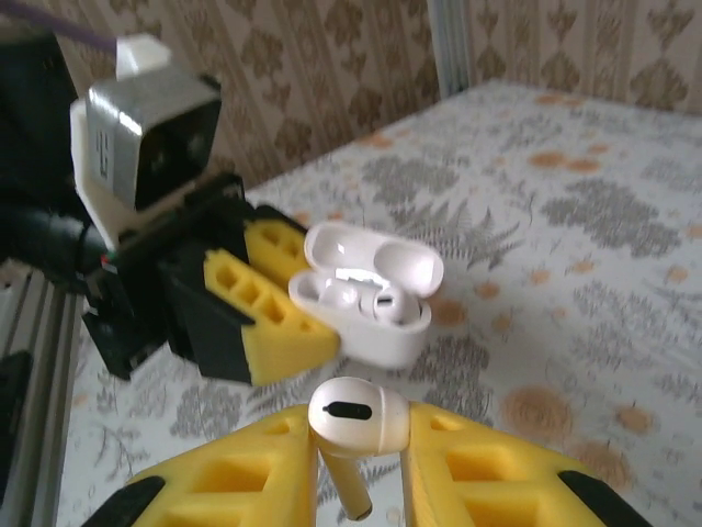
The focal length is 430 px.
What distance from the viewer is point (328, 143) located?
29.65 inches

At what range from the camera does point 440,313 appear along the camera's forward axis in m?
0.350

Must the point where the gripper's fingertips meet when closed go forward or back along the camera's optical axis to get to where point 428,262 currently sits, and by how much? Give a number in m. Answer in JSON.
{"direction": "forward", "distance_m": 0.081}

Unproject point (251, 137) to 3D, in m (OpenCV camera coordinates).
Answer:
(-0.165, -0.202, 0.689)

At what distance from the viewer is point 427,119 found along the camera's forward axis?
0.674m

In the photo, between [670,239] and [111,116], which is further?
[670,239]

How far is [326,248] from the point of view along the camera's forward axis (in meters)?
0.184

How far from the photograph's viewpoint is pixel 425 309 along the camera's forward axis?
0.171m

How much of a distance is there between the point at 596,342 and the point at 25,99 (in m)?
0.350

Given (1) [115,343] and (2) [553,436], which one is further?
(2) [553,436]

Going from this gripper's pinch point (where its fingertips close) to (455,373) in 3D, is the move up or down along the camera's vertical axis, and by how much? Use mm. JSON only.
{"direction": "down", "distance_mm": 42}

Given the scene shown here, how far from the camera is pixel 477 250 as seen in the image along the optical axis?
398 millimetres

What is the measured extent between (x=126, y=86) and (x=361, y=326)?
11.7 cm

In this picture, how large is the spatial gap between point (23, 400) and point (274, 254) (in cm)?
37.7

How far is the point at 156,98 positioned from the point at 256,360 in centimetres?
10.2

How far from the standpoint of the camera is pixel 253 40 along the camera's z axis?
2.059 feet

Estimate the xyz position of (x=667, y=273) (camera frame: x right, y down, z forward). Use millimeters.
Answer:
(236, 8, 319)

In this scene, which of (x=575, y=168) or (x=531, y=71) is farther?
(x=531, y=71)

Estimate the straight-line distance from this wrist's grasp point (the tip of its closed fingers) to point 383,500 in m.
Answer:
0.187

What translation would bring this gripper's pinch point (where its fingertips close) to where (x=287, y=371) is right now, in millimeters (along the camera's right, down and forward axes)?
(-28, 9, 83)

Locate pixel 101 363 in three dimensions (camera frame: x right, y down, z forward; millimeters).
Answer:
(-248, 99, 417)

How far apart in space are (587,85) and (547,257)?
35.4cm

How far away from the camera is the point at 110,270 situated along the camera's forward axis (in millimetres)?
163

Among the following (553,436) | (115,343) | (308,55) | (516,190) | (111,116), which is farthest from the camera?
(308,55)

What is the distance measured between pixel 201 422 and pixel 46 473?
132 mm

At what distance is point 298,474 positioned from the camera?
0.212 ft

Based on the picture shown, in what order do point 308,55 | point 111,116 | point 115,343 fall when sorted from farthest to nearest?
1. point 308,55
2. point 115,343
3. point 111,116
